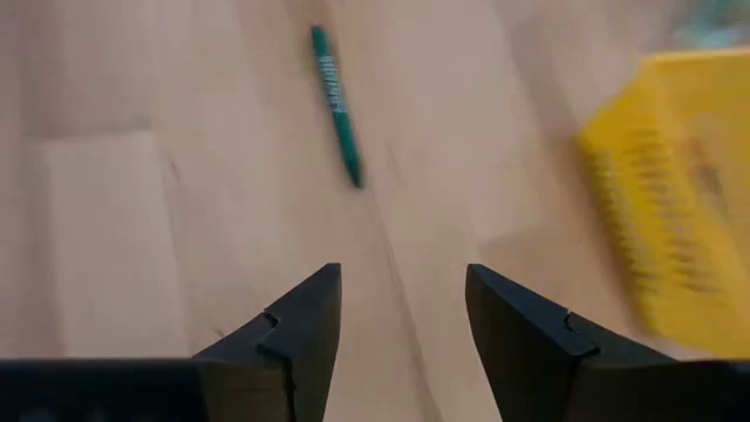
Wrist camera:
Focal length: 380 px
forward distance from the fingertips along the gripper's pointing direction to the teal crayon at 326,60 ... 4.6 in.
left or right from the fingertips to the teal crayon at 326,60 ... Left.
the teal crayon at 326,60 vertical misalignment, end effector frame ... Up: 2.4 in.
